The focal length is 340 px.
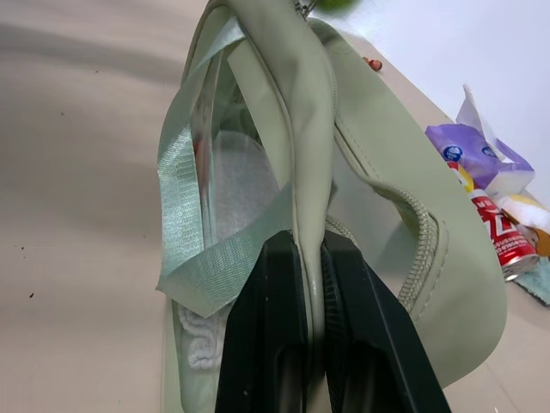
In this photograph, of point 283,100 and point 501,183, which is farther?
point 501,183

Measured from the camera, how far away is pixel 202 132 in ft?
0.653

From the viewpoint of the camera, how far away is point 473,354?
0.329 ft

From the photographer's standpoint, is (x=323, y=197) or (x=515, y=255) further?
(x=515, y=255)

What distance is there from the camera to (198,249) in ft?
0.550

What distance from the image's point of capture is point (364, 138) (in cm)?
12.7

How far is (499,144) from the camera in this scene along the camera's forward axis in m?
0.417

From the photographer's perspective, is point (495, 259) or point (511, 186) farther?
point (511, 186)

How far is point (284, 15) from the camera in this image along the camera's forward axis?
0.138m

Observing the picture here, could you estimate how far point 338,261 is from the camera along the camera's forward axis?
7.3 centimetres

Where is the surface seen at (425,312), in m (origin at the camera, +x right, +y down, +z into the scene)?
(0.039, 0.027, 0.086)

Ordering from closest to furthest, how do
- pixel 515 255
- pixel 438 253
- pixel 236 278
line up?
pixel 438 253
pixel 236 278
pixel 515 255

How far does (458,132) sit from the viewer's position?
0.426 metres

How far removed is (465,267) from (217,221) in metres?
0.140

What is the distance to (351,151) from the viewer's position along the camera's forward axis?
0.123 metres

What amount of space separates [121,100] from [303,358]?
1.114 ft

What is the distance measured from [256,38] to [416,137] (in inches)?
3.16

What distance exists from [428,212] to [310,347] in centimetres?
5.3

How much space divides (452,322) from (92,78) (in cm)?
37.4

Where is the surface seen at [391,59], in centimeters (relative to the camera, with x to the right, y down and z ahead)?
(27.9, -34.3, 78.4)

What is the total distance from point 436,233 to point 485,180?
1.267 feet

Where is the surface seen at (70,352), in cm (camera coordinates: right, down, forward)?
(-10.5, 7.5, 17.4)

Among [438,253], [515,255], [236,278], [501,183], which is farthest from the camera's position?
[501,183]
